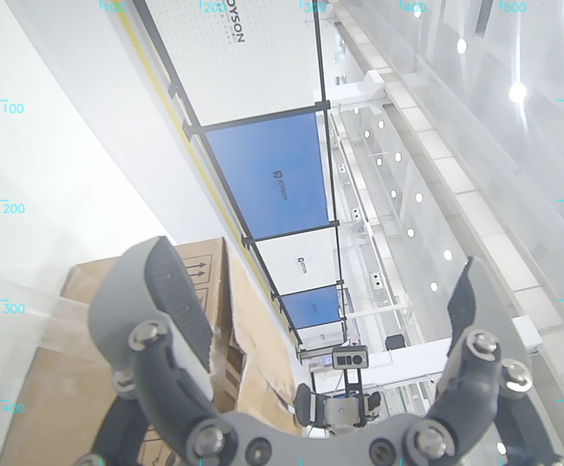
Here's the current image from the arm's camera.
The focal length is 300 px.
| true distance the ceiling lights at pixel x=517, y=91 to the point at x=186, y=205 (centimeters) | 552 |
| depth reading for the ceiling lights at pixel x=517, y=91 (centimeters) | 440 |
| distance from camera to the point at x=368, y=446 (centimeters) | 6 |
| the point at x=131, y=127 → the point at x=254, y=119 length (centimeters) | 96 |
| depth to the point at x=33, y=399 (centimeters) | 24 |
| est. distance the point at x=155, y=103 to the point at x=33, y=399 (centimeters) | 210 |
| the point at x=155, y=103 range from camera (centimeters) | 200 |
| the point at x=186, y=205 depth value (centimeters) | 218 |
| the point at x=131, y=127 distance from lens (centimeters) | 170 |
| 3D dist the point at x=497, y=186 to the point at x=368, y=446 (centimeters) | 648 |
